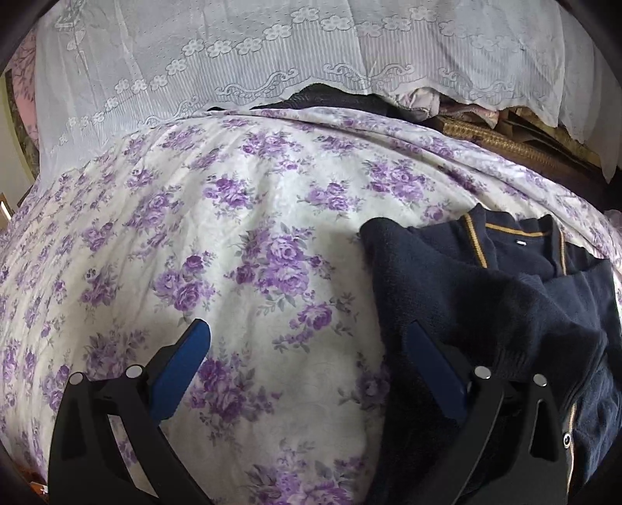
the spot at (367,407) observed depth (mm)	110
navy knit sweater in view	Y
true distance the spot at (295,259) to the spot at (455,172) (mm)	211
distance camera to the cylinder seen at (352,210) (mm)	Cylinder not found
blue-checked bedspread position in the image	Not visible
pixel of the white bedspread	(241,241)
